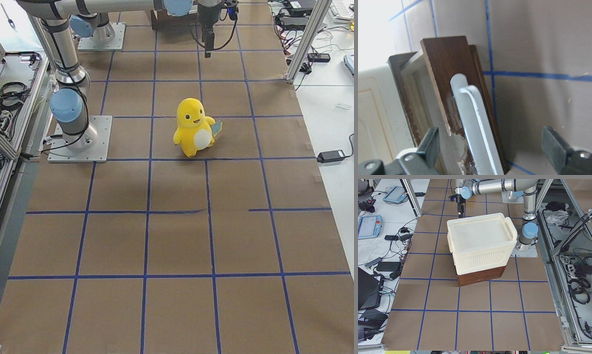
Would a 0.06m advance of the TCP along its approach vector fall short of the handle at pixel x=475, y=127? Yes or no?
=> Yes.
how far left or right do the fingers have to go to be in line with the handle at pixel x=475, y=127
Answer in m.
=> Left by 0.017m.
